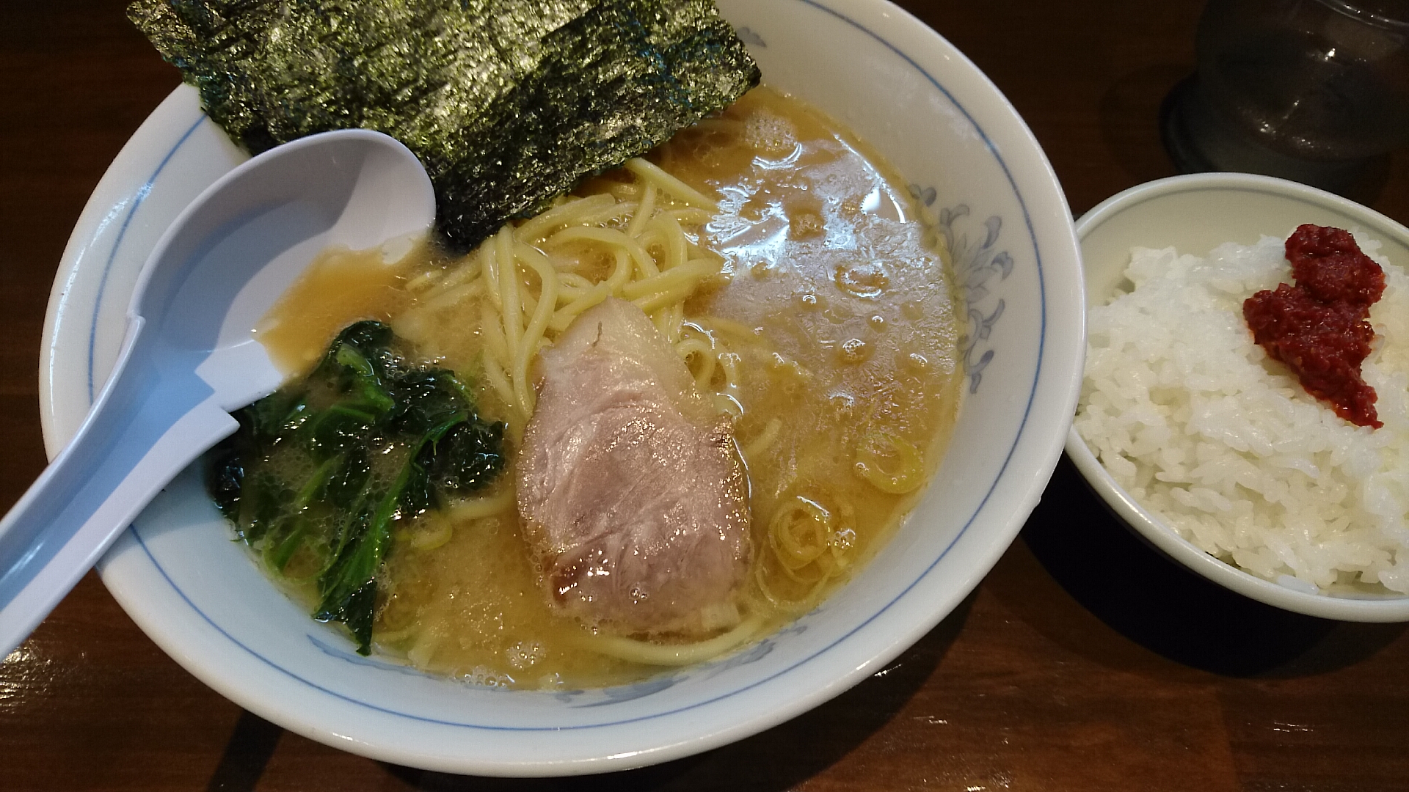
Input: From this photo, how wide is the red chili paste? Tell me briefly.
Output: Edge to edge, the red chili paste spans 2.8cm.
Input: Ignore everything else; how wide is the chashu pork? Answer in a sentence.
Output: The span of the chashu pork from edge to edge is 4.4cm.
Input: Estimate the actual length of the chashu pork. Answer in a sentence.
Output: The true length of the chashu pork, not its pixel size, is 6.5cm.
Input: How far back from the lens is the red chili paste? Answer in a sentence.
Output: In this image, the depth of the red chili paste is roughly 21.3cm.
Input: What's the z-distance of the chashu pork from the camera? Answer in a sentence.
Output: The camera's distance to the chashu pork comes out to 18.1cm.
